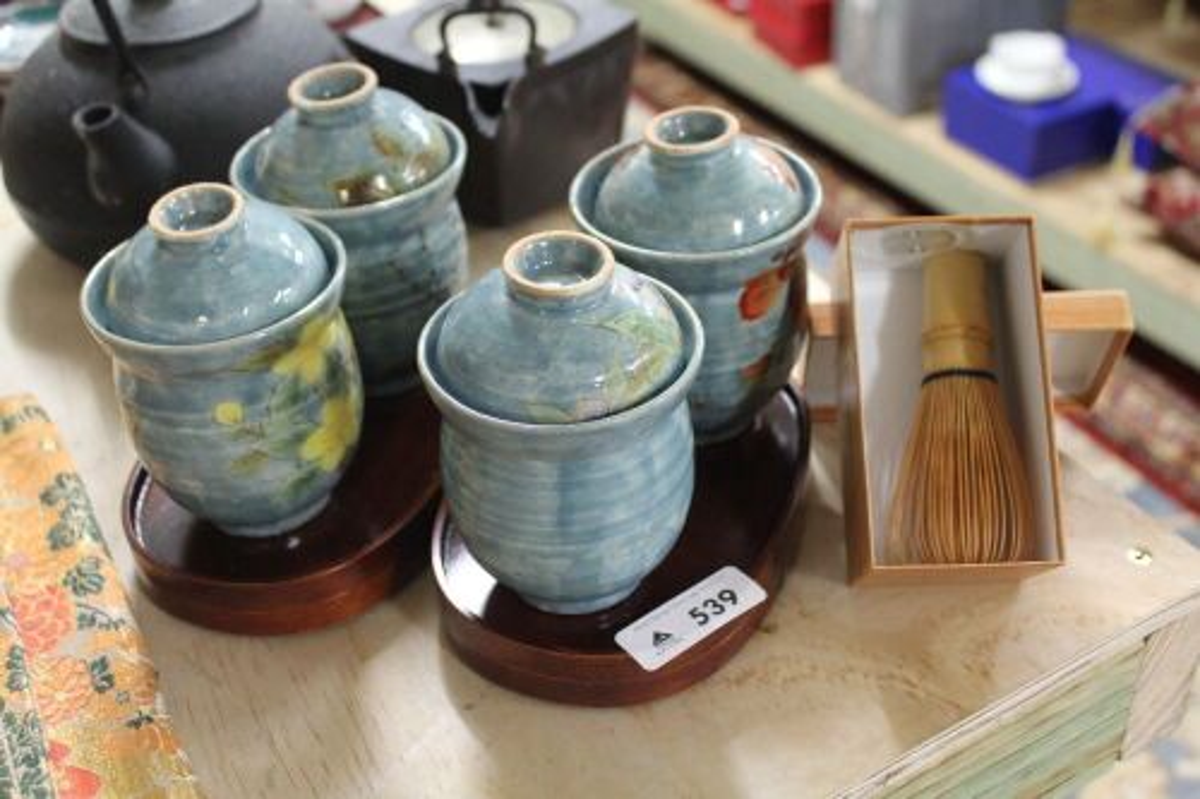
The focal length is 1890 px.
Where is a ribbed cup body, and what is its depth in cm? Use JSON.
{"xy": [570, 488], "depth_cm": 57.8}
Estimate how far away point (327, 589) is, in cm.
65.1
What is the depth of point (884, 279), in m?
0.716
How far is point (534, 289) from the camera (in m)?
0.562
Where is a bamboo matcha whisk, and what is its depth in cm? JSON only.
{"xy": [958, 435], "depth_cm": 66.7}
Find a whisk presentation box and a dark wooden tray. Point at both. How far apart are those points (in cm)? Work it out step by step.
Whisk presentation box: pixel (896, 375), depth ≈ 71.0 cm
Dark wooden tray: pixel (702, 548), depth ≈ 66.0 cm
Offset in the image plane ≈ 9.7 cm
Depth offset = 71.0 - 66.0 = 5.0 cm
Total distance = √(offset in the image plane² + depth offset²) = √(9.7² + 5.0²) = 10.9 cm
